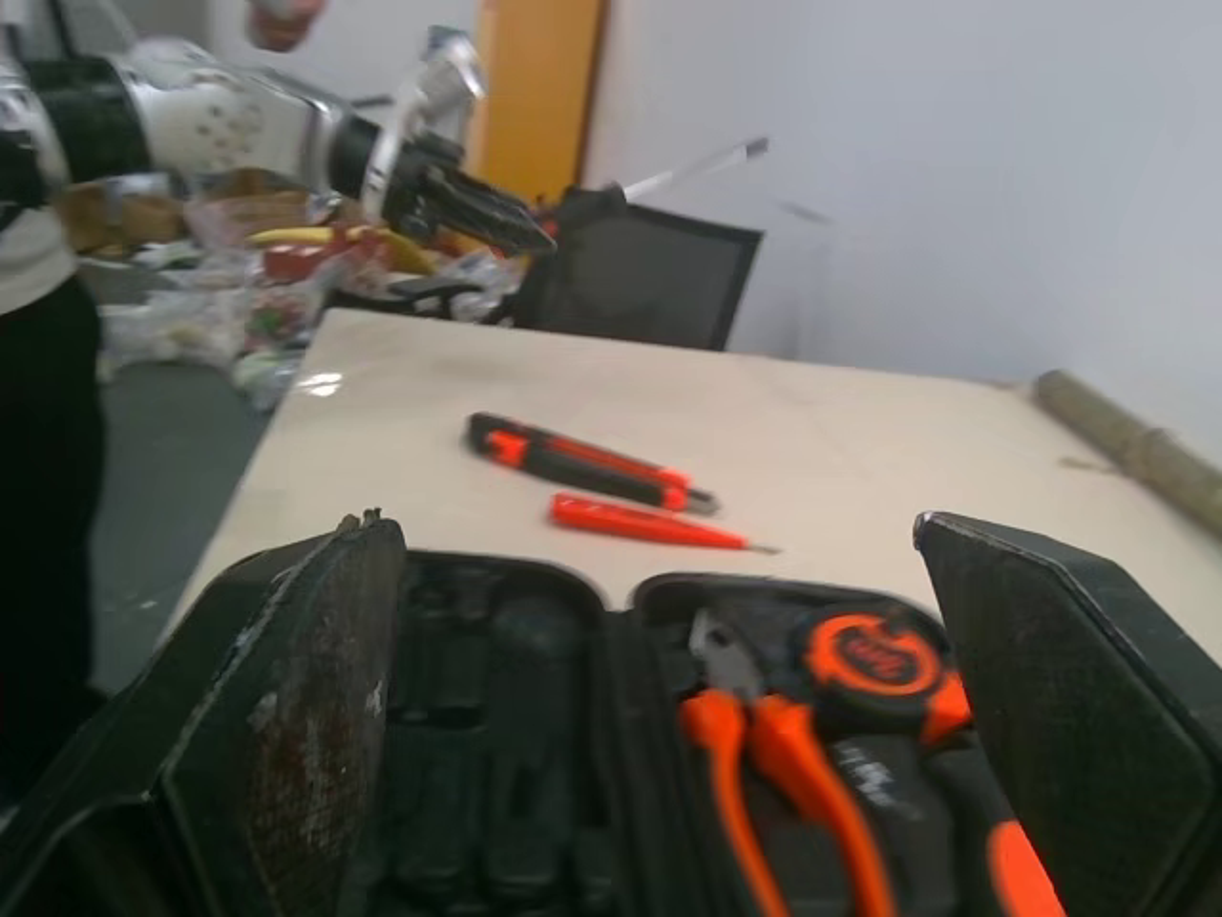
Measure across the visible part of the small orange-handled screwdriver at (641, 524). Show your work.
True size: about 12.9 cm
Edge pixels: (553, 507), (778, 552)
Size in the image = sqrt((778 - 553)^2 + (552 - 507)^2) = 229 px
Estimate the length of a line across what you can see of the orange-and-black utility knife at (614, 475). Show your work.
True size: about 15.8 cm
Edge pixels: (469, 430), (716, 508)
Size in the image = sqrt((716 - 469)^2 + (508 - 430)^2) = 259 px
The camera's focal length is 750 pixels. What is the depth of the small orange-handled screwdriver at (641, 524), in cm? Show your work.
Depth = focal length * true size / size in the image = 750 * 12.9 / 229 = 42.2 cm
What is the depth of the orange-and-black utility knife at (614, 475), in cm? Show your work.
Depth = focal length * true size / size in the image = 750 * 15.8 / 259 = 45.8 cm
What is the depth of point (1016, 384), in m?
0.833
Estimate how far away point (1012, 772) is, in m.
0.077
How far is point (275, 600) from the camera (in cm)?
6.7
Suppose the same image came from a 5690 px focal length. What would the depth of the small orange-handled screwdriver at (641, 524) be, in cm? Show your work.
Depth = focal length * true size / size in the image = 5690 * 12.9 / 229 = 320.5 cm
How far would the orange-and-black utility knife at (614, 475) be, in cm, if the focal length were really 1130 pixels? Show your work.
Depth = focal length * true size / size in the image = 1130 * 15.8 / 259 = 68.9 cm
